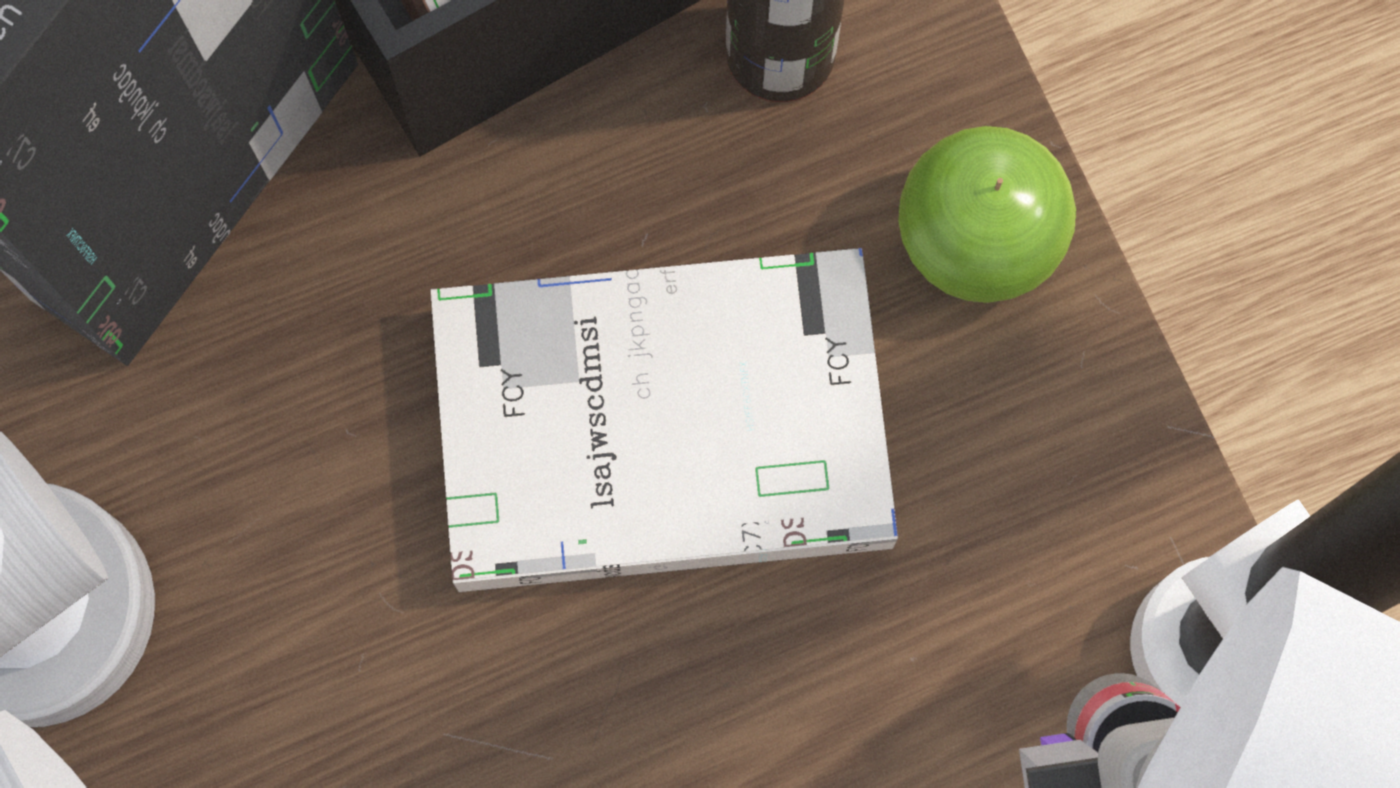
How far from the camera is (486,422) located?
3.371ft

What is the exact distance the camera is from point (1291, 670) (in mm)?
360

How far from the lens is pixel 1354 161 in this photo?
208.4cm

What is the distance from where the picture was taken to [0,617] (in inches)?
35.06

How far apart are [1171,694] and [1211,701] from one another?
0.603 metres

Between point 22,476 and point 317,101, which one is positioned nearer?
point 22,476

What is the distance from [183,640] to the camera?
3.377ft

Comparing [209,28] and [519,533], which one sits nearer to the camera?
[209,28]

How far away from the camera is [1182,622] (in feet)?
3.254

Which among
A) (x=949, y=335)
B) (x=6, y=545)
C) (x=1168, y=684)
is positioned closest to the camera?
(x=6, y=545)

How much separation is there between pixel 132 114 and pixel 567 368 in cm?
23.1

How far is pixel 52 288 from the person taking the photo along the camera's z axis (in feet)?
3.090

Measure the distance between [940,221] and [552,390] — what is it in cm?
19.0

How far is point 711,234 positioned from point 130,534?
30.2 centimetres

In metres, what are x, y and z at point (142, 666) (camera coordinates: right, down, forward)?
(-0.251, 0.123, 1.026)

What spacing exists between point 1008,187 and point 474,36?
0.244 metres

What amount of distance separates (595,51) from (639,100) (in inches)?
1.23

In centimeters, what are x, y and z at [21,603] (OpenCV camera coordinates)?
(-26.6, 8.2, 89.2)

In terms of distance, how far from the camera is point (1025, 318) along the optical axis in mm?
1067

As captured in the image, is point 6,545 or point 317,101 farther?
point 317,101

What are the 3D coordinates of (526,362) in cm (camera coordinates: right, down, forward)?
(-7.9, -1.4, 103.4)

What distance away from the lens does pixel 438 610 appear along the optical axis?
1.033 metres

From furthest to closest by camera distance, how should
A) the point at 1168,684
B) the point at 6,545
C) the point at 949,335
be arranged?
the point at 949,335 > the point at 1168,684 > the point at 6,545
